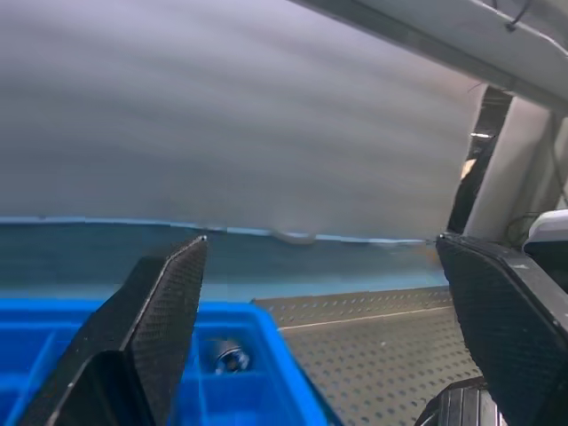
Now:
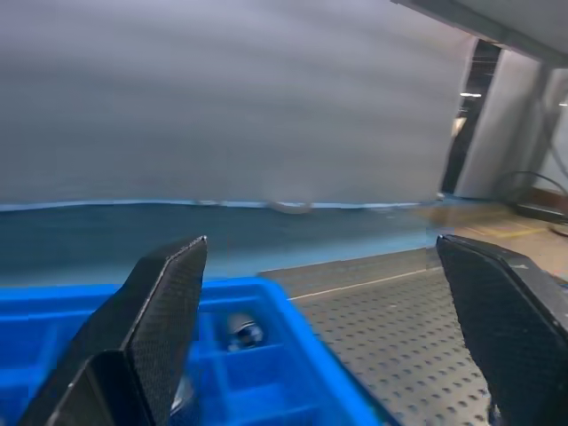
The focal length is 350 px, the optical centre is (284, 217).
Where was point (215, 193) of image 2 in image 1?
[222, 219]
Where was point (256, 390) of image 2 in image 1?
[235, 416]
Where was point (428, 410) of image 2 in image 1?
out of view
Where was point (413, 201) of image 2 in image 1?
[419, 238]
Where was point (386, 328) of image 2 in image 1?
[375, 366]
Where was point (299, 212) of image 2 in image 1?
[303, 242]
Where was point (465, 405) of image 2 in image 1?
out of view
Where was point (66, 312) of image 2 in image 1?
[63, 324]
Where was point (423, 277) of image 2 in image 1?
[420, 316]
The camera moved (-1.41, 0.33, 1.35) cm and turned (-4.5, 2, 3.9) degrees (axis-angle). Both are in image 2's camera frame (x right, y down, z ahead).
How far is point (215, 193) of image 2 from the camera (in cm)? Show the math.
In image 1: (222, 219)
Lens distortion: small
With the camera's turn undone = (222, 219) rotated by (4.5, -2, -3.9) degrees = (209, 196)
Parallax in x = 209 - 215 = -6 px, too small to triangulate
Depth ≈ 62.7 cm
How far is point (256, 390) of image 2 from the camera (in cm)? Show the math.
In image 1: (235, 416)
Lens distortion: small
With the camera's turn undone = (235, 416) rotated by (4.5, -2, -3.9) degrees = (237, 385)
Parallax in x = 237 - 256 = -19 px
Pixels from centre = 237 - 284 = -47 px
Depth = (focal length · move right - pixels from centre · move ahead) / parallax = (350 · (-1.41) - (-47) · 1.35) / (-19) = (-493.5 - (-63.45)) / (-19) = -430.05 / (-19) = 22.6 cm
